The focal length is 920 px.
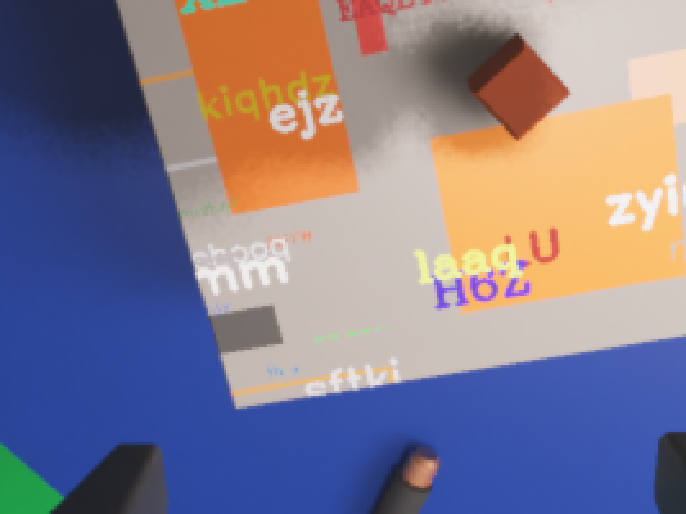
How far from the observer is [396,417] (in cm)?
39.0

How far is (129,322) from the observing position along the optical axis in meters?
0.38

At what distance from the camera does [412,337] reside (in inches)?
11.26

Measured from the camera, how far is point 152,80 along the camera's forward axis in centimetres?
26.1

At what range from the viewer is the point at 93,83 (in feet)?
1.13
